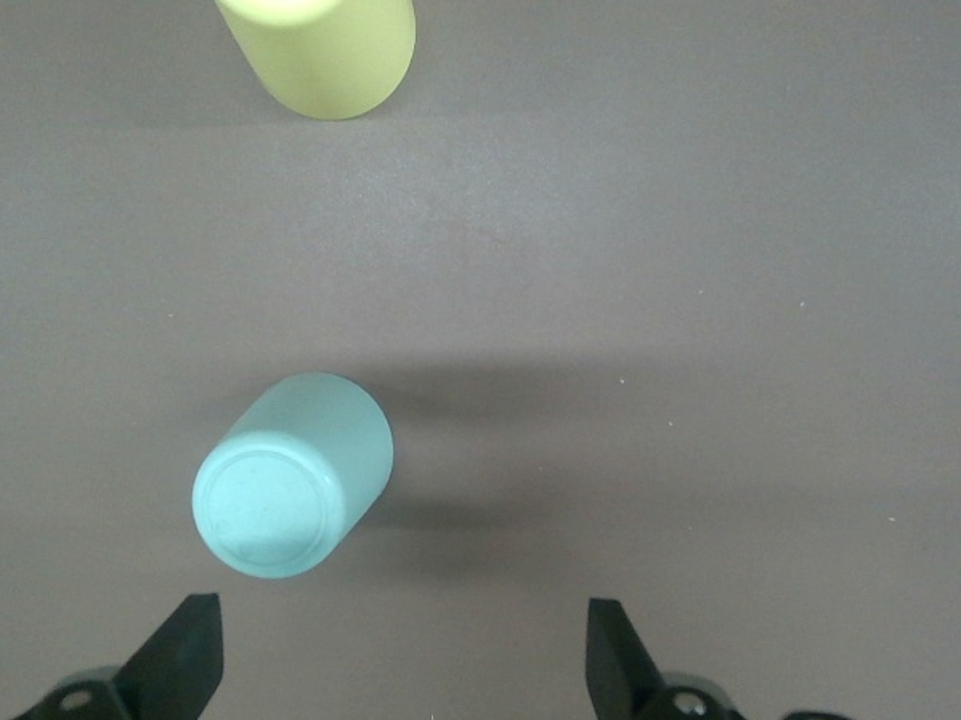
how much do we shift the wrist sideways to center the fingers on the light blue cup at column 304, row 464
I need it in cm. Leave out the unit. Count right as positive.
-4.0
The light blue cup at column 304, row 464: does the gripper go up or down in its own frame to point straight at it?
up
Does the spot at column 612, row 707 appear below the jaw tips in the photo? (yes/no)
Yes
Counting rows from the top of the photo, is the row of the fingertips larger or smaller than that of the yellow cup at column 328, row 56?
Larger
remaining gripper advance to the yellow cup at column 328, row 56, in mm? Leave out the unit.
82
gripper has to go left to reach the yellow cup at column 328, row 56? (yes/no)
Yes
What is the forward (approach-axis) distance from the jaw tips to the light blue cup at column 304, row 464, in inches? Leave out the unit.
2.3
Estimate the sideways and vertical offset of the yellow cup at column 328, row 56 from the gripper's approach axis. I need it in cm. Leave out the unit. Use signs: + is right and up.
(-3.4, 17.2)
